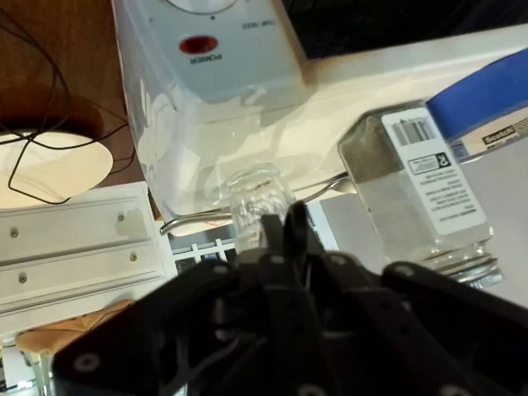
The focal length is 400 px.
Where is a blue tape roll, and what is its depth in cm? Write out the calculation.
Location: (515, 83)
Opposite edges: (488, 65), (509, 113)
Apparent size = √((509 − 488)² + (113 − 65)²) = 52 px
Actual size ≈ 2.8 cm
Depth = focal length × actual size ÷ apparent size = 400 × 2.8 ÷ 52 = 21.5 cm
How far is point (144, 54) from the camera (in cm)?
19.6
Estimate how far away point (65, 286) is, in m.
1.515
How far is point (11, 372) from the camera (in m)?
1.639
